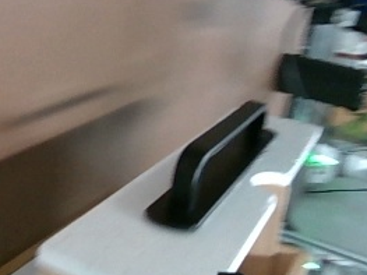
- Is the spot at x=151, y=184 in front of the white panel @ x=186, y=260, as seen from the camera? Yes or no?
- no
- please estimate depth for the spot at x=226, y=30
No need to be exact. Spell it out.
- thirty-three inches
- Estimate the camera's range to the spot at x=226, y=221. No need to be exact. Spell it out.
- fourteen inches
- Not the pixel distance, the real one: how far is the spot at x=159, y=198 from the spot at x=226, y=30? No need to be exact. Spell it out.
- twenty-one inches
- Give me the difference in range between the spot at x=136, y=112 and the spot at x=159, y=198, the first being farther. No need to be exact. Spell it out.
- ten inches
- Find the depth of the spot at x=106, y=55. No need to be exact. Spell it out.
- twenty inches
